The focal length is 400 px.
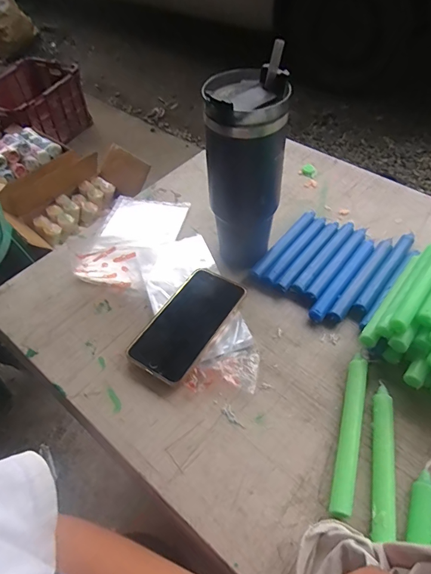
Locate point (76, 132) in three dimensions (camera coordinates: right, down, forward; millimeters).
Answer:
(-717, -797, 2062)

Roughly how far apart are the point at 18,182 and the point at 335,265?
1.189 m

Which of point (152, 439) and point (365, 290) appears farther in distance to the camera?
point (365, 290)

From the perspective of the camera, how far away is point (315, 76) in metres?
2.133

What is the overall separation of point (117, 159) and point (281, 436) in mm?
1361

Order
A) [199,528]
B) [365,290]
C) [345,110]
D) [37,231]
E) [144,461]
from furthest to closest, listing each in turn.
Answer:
[345,110] > [37,231] > [365,290] > [144,461] > [199,528]

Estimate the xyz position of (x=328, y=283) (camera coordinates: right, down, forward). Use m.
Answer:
(0.146, -0.004, 0.516)

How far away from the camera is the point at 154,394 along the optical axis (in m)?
0.436

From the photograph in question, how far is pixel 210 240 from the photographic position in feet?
1.921

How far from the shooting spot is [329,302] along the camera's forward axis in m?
0.498

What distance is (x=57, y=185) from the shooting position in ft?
4.699

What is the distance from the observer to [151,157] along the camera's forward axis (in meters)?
2.004

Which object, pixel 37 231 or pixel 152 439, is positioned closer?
pixel 152 439

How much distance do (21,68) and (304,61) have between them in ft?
4.745

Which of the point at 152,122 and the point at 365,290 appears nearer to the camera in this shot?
the point at 365,290

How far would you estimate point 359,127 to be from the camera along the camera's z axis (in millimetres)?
2044

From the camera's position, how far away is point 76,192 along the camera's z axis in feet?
4.964

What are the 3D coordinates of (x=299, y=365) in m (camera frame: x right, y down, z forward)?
(0.097, 0.090, 0.459)

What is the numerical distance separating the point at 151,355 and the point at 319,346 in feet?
0.646

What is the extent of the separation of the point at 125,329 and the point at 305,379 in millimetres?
225

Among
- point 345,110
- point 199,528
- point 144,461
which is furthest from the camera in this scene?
point 345,110

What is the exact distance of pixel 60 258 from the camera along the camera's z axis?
1.846 ft

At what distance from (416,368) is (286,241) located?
234 millimetres
